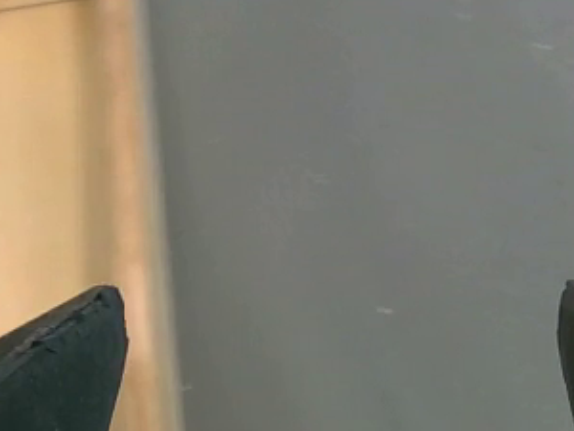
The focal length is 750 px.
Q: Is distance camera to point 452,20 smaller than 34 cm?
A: no
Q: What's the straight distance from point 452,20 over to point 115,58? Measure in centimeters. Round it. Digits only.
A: 21
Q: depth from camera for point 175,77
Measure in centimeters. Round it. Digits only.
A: 47
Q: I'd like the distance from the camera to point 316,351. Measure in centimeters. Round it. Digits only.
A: 37
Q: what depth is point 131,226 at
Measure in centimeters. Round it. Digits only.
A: 36
